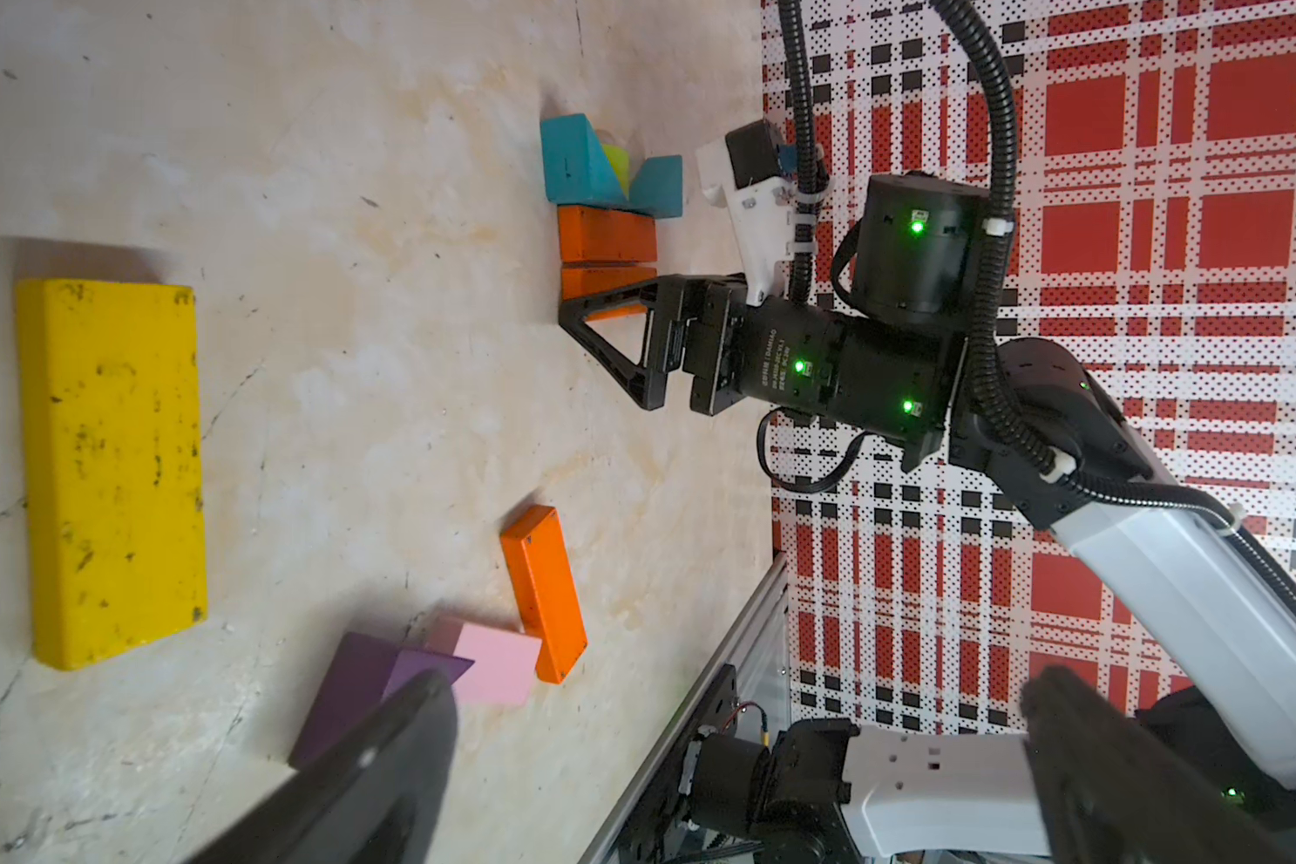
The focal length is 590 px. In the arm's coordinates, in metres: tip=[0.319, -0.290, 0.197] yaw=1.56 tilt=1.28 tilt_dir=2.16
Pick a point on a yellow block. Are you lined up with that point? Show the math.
Yellow block: pixel (111, 384)
Going straight down, the gripper lands at: (135, 603)
Gap right in the image ≈ -0.010 m
Gap up in the image ≈ 0.052 m
Image right, in the arm's axes = (cos(yaw), sin(yaw)) = (cos(1.56), sin(1.56)) = (0.011, 1.000)
Image up, in the arm's axes = (-sin(yaw), cos(yaw)) = (-1.000, 0.011)
Move = gap right × image right + gap up × image up = -0.010 × (0.011, 1.000) + 0.052 × (-1.000, 0.011) = (-0.052, -0.009) m
Target = tip + move = (0.319, -0.290) + (-0.052, -0.009) = (0.267, -0.299) m
Distance to move = √((-0.052)² + (-0.009)²) = 0.053 m
Lined up (within 0.02 m)? 0.053 ≥ 0.02, so no
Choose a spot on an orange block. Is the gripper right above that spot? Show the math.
Orange block: pixel (534, 552)
Going straight down, the gripper lands at: (135, 603)
Gap right in the image ≈ 0.155 m
Gap up in the image ≈ -0.016 m (measured parallel to the ground, though from here the point appears above the landing spot)
Image right, in the arm's axes = (cos(yaw), sin(yaw)) = (cos(1.56), sin(1.56)) = (0.011, 1.000)
Image up, in the arm's axes = (-sin(yaw), cos(yaw)) = (-1.000, 0.011)
Move = gap right × image right + gap up × image up = 0.155 × (0.011, 1.000) + (-0.016) × (-1.000, 0.011) = (0.018, 0.155) m
Target = tip + move = (0.319, -0.290) + (0.018, 0.155) = (0.337, -0.135) m
Distance to move = √(0.018² + 0.155²) = 0.156 m
Lined up (within 0.02 m)? 0.156 ≥ 0.02, so no
